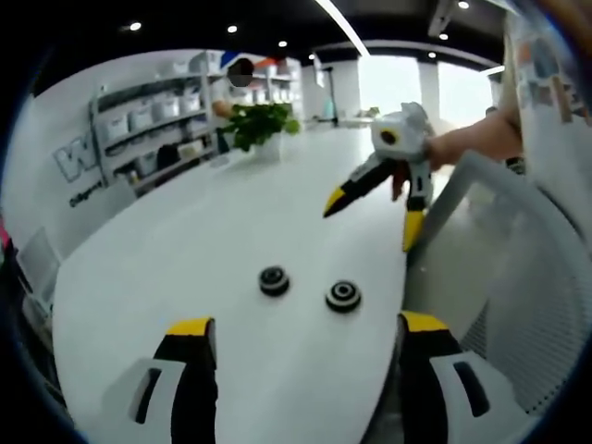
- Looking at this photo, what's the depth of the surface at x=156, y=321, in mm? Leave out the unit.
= 214
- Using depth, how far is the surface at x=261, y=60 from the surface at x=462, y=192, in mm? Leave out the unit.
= 4287
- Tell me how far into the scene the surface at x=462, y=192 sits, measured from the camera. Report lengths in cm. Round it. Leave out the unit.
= 22
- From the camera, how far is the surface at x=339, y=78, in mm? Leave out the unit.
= 3939
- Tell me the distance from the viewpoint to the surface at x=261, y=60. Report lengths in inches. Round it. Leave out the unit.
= 110
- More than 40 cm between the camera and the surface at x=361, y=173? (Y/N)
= N
